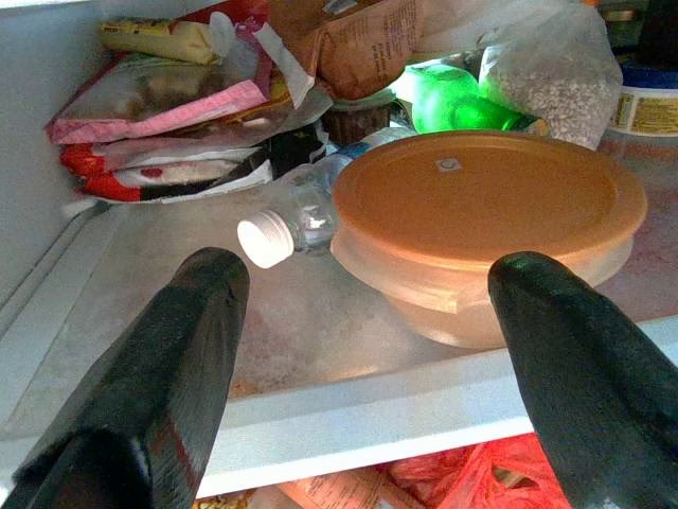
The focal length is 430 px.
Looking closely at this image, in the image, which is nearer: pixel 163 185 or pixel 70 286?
pixel 70 286

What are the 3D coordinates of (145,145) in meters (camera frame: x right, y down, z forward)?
(-0.148, -0.083, 0.320)

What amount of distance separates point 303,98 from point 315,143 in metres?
0.04

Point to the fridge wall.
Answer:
(37,127)

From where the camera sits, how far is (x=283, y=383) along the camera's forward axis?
0.580ft

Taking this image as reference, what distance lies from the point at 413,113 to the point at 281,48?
124 mm

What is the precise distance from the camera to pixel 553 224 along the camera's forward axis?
0.548 feet

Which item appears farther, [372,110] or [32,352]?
[372,110]

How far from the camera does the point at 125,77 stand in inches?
14.14

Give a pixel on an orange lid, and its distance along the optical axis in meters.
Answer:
[486, 202], 0.188 meters

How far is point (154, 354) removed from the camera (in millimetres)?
62

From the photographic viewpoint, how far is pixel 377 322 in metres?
0.20

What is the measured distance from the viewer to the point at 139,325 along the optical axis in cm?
6.9

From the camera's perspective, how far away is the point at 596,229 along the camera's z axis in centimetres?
15.9

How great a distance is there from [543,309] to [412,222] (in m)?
0.10

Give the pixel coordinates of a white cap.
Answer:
(267, 240)

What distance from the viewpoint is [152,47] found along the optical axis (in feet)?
1.28

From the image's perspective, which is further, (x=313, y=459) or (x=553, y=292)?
(x=313, y=459)

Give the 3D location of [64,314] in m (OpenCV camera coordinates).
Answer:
(-0.150, 0.030, 0.230)

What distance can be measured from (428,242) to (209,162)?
0.713 ft
